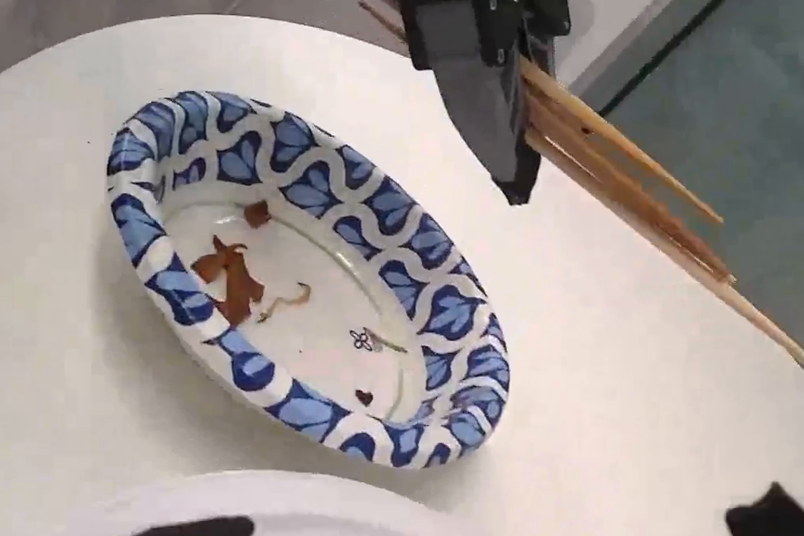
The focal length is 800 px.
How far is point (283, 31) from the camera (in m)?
0.519
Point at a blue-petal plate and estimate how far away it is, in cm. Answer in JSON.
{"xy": [311, 193], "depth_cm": 37.9}
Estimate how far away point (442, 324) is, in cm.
37.2
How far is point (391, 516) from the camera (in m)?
0.259
